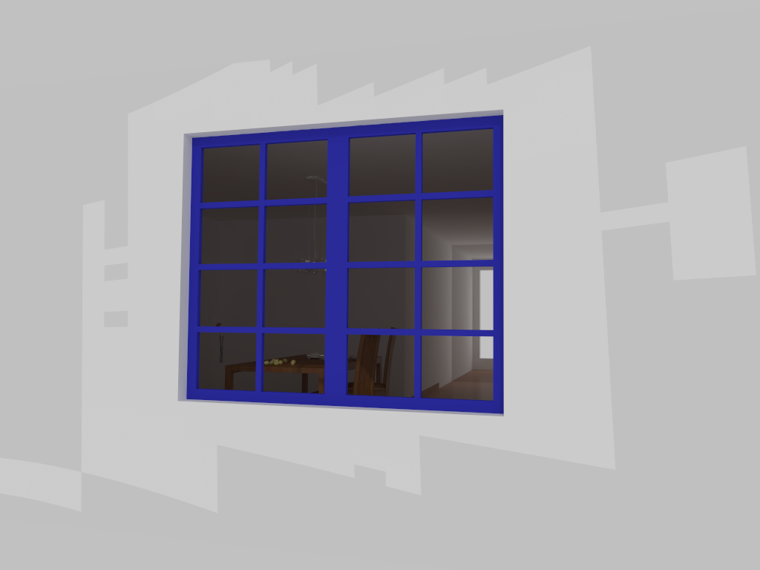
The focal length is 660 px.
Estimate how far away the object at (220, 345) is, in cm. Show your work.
Edges: (218, 322), (222, 361)
Physical span ≈ 36.1 cm
Span in pixels = √((222 - 218)² + (361 - 322)²) = 39 px
Depth = focal length × physical span / span in pixels = 660 × 36.1 / 39 = 610.9 cm
